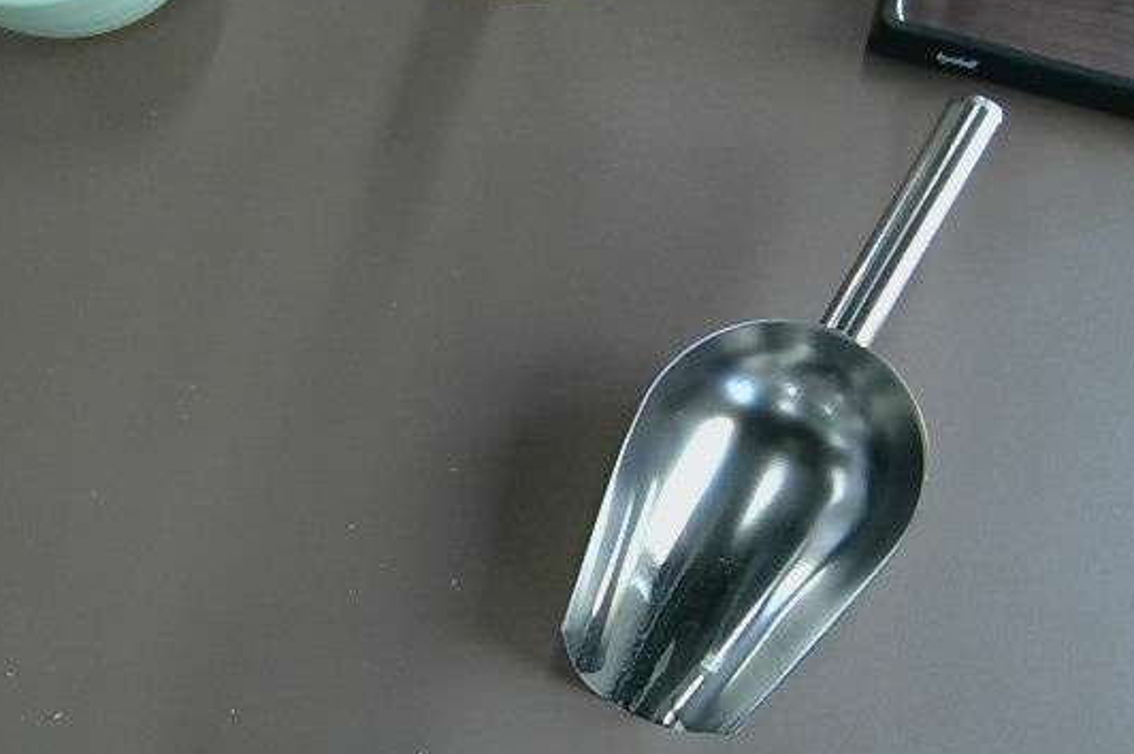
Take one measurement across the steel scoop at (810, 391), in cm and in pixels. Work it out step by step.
Actual size ≈ 23.3 cm
Endpoints: (646, 719), (956, 100)
Size in pixels = √((956 − 646)² + (719 − 100)²) = 692 px
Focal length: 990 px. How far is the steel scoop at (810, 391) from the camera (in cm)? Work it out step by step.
Depth = focal length × actual size ÷ size in pixels = 990 × 23.3 ÷ 692 = 33.3 cm
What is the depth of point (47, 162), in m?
0.394
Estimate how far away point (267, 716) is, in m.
0.357
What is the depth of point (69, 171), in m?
0.393
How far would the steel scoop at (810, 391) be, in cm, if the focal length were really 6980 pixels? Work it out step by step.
Depth = focal length × actual size ÷ size in pixels = 6980 × 23.3 ÷ 692 = 235.0 cm
